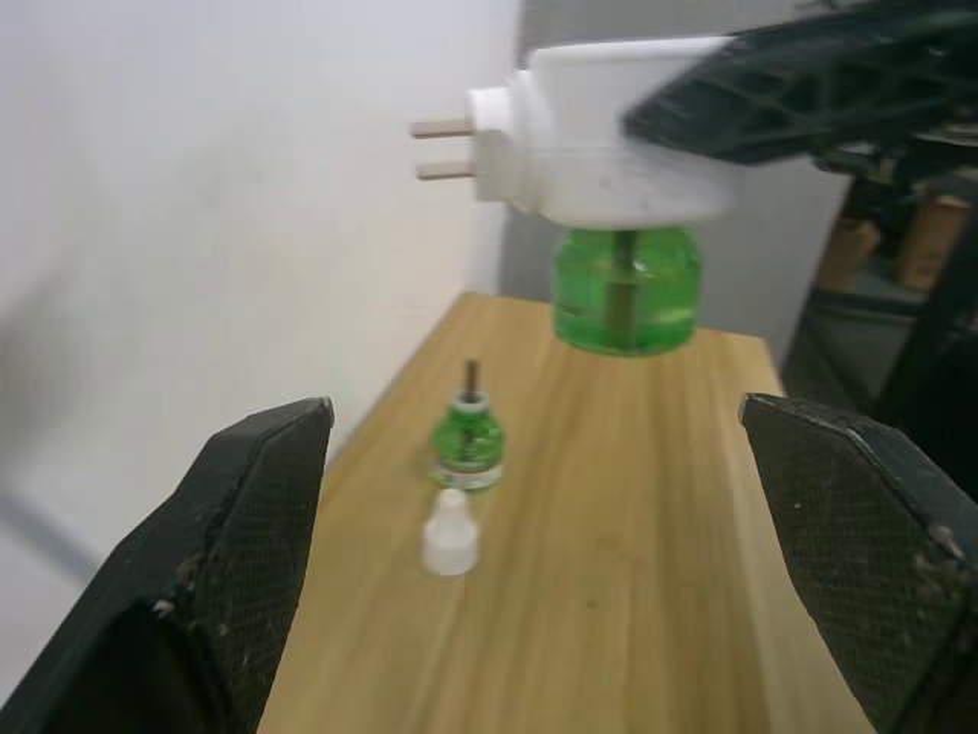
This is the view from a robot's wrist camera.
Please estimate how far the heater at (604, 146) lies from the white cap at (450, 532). 21.1 cm.
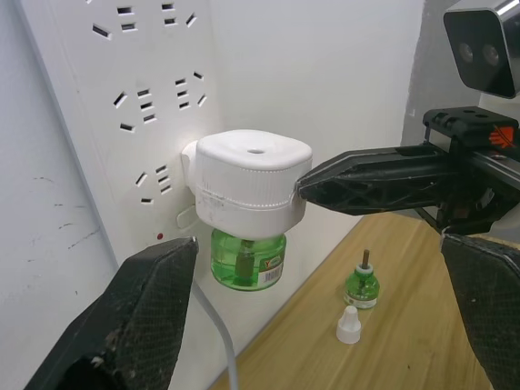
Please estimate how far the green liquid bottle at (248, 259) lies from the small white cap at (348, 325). 24.4 cm.
